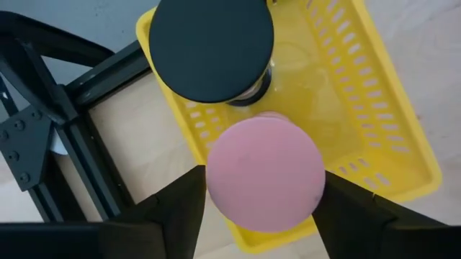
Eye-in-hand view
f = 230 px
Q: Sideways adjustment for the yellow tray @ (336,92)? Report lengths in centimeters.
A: right by 6 cm
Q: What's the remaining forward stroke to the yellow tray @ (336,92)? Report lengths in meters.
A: 0.07 m
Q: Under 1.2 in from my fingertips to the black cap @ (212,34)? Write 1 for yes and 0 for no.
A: 0
